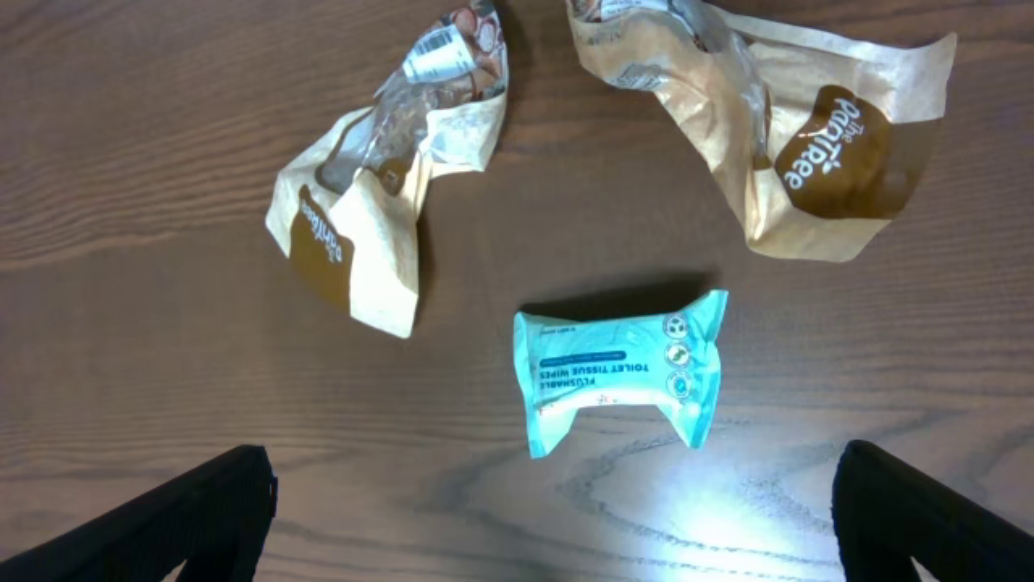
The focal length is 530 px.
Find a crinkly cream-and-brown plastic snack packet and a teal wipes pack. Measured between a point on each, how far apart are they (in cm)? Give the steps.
Crinkly cream-and-brown plastic snack packet: at (805, 107), depth ≈ 25.9 cm
Teal wipes pack: at (637, 361), depth ≈ 27.5 cm
Gap across the image ≈ 15.1 cm
Depth gap = 27.5 - 25.9 = 1.6 cm
Total distance = √(gap across the image² + depth gap²) = √(15.1² + 1.6²) = 15.2 cm
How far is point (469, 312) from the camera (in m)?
0.35
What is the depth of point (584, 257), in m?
0.33
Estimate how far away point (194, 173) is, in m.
0.41
